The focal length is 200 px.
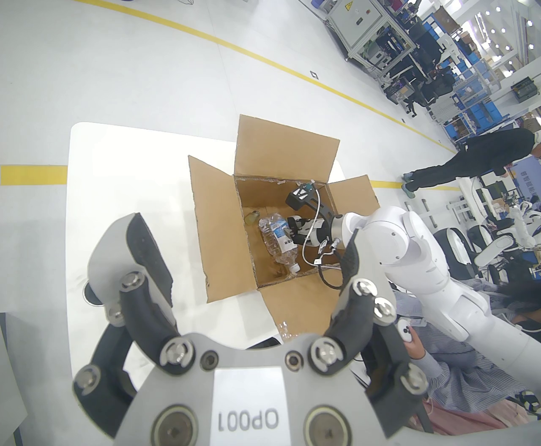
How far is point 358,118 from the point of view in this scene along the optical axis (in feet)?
9.854

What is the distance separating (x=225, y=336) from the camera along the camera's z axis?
45.6 centimetres

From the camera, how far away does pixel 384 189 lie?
264.5 cm

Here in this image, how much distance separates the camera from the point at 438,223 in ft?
10.899

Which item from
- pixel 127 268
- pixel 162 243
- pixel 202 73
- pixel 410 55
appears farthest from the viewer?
pixel 410 55

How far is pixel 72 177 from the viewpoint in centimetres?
40.8

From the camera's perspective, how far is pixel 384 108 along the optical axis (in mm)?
3933

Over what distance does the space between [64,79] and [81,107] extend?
21.6 centimetres

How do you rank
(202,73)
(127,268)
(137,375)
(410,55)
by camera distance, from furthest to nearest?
(410,55) → (202,73) → (137,375) → (127,268)

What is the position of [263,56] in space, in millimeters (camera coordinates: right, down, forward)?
(76, -1840, 2198)

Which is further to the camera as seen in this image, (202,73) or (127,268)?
(202,73)

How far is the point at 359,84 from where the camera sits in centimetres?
362.7

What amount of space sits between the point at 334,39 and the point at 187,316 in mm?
5444

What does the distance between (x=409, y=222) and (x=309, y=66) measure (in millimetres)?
3270

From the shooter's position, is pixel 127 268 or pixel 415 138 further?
pixel 415 138

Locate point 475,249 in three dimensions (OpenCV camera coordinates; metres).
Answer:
(4.565, 0.607, 3.926)

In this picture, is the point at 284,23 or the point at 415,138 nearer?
the point at 284,23

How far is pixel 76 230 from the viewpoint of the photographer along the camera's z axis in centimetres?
38.3

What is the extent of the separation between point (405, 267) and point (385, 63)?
569.8 cm

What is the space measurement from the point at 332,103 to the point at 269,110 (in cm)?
133.3

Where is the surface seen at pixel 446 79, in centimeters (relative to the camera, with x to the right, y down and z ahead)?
(440.1, -327.0, 426.5)

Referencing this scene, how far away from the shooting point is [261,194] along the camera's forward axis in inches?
21.26

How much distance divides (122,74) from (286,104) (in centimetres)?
148.4
